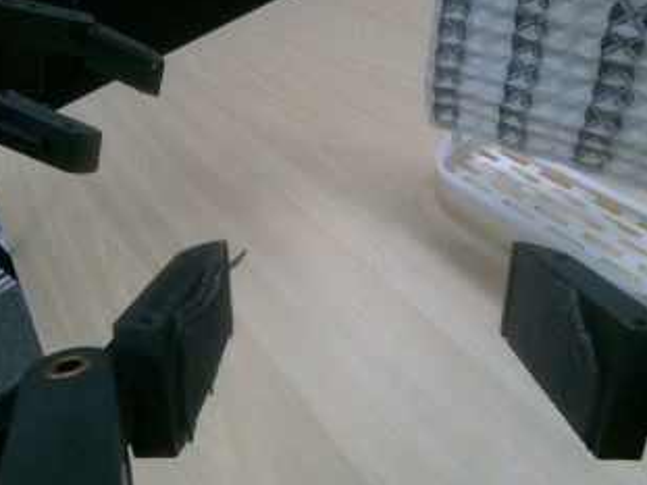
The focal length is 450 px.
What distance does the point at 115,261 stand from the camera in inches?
12.71

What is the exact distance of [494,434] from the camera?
207 millimetres

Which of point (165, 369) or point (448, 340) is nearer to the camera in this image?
point (165, 369)

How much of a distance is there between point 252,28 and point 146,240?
0.32 metres

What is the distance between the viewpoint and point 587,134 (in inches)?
7.44

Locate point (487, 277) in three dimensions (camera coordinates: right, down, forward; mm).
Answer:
(94, 20, 259)

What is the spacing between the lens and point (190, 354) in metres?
0.07

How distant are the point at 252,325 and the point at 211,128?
216 mm

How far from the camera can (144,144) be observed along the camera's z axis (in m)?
0.41

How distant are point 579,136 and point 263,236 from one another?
0.20m

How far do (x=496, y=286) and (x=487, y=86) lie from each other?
4.34 inches

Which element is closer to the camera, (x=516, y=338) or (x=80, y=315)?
(x=516, y=338)

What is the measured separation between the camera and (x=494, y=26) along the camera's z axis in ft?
0.62

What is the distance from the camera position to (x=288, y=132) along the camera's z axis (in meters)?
0.38

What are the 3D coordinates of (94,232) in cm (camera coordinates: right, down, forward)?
(-17.6, -0.8, 34.8)

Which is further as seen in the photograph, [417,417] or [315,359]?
[315,359]

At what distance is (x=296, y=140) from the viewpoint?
374 mm

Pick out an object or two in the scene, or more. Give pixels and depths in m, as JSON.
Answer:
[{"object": "towel", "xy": [614, 61], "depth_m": 0.166}]
